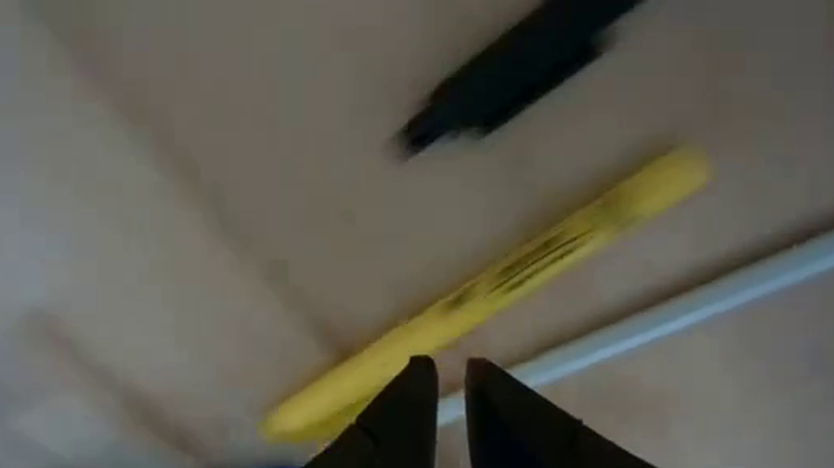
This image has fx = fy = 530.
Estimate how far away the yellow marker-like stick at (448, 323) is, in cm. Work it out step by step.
True size ≈ 14.6 cm
Endpoints: (278, 439), (701, 153)
Size in pixels = √((701 - 278)² + (439 - 153)²) = 511 px
Depth = focal length × true size / size in pixels = 530 × 14.6 / 511 = 15.1 cm
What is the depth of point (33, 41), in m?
0.108
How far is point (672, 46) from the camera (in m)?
0.098
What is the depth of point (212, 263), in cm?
14.0
